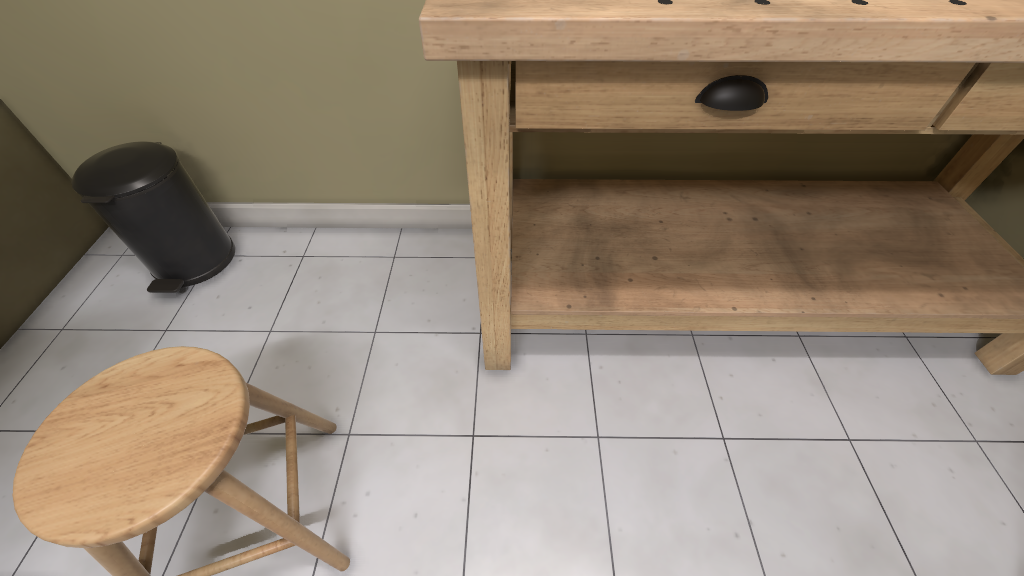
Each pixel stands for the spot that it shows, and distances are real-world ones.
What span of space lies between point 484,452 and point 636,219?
29.00 inches

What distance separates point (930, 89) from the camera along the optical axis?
639 millimetres

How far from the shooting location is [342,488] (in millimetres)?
1024

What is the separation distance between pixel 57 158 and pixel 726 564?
216.1cm

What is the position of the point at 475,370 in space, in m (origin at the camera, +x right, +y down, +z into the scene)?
(-0.099, 0.224, 1.222)

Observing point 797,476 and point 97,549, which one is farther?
point 797,476

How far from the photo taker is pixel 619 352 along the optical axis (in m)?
1.259

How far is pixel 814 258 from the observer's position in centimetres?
115.3

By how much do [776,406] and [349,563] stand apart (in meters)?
1.069

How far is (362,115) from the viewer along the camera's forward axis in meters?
1.290

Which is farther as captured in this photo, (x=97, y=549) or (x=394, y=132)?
(x=394, y=132)

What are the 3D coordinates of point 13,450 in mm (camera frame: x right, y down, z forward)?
(-1198, 391, 1082)

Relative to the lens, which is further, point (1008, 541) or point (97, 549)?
point (1008, 541)

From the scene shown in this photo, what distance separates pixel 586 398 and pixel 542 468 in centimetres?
21.6

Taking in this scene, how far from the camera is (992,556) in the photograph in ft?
3.064

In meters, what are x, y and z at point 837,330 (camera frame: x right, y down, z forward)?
(0.797, 0.104, 1.103)

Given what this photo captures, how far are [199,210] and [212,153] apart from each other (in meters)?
0.191

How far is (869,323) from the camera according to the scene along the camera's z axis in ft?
3.542

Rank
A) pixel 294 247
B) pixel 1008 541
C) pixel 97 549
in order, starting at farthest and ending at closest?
pixel 294 247 → pixel 1008 541 → pixel 97 549

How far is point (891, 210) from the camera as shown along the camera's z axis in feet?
4.188

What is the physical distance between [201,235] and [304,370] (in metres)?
0.553

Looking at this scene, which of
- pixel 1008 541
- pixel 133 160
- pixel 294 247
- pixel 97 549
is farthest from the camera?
pixel 294 247

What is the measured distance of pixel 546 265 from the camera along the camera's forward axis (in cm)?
113.9
